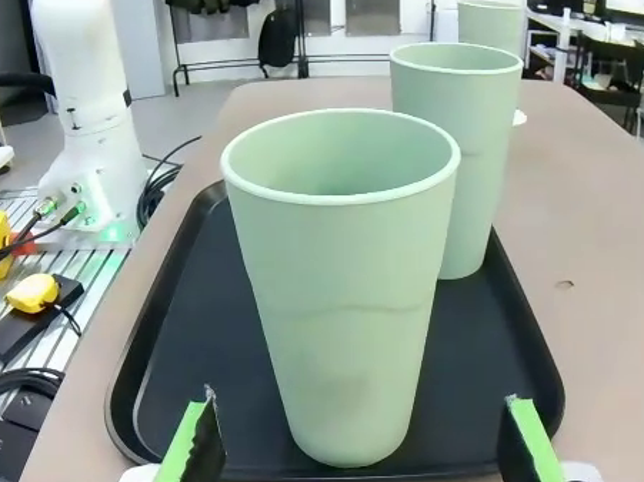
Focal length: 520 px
pixel 633,114 camera depth (meters) = 2.58
camera range to pixel 439,317 (meters) = 0.34
pixel 3,103 vs pixel 486,408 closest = pixel 486,408
